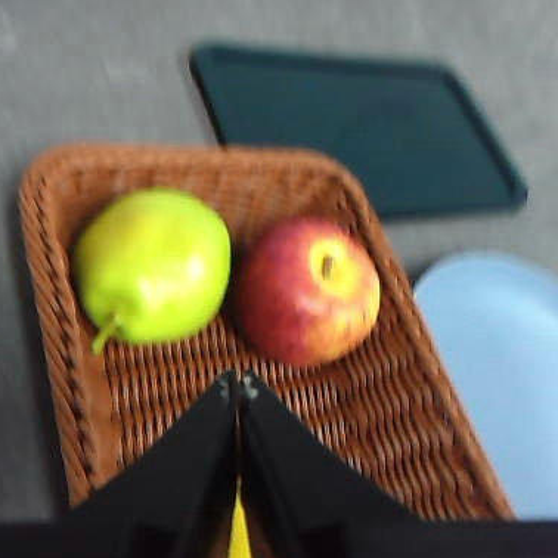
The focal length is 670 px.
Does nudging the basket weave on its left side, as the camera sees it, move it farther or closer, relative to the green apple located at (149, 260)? Farther
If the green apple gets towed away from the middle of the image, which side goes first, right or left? Left
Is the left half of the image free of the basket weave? Yes
